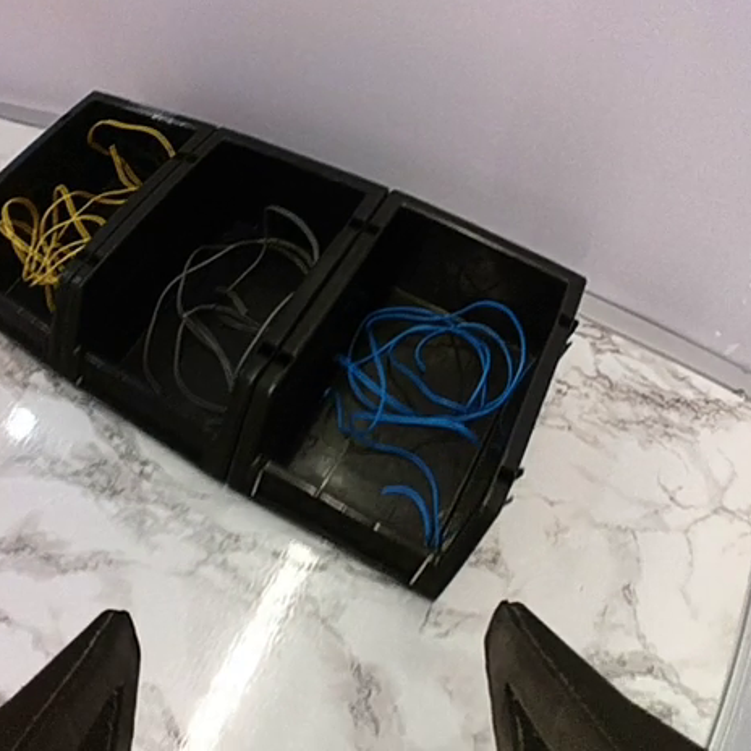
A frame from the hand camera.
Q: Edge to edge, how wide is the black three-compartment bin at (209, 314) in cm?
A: 18.0
